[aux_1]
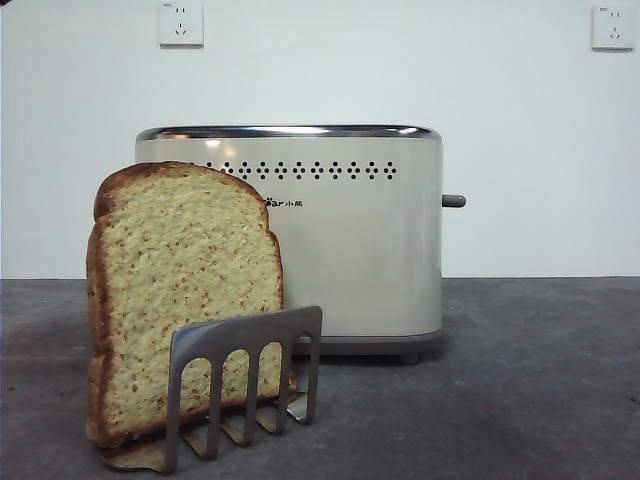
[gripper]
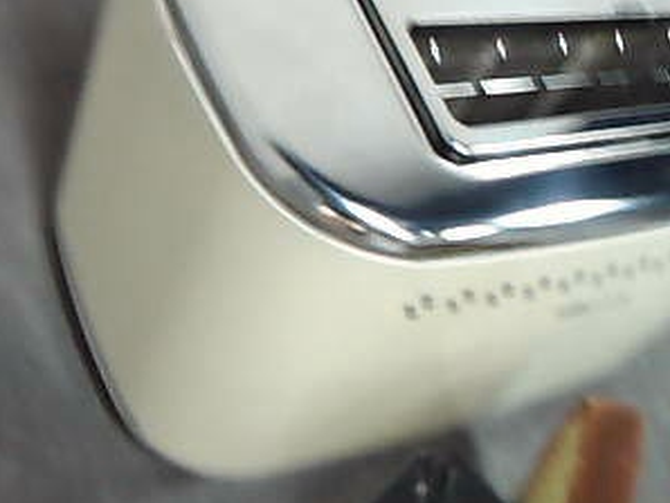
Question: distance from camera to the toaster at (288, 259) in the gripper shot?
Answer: 250 millimetres

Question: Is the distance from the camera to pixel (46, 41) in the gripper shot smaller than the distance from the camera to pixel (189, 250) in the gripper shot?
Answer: No

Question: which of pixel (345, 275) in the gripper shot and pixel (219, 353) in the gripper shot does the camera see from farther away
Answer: Pixel (219, 353) in the gripper shot

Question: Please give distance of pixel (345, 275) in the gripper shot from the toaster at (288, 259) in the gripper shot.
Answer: 14 millimetres

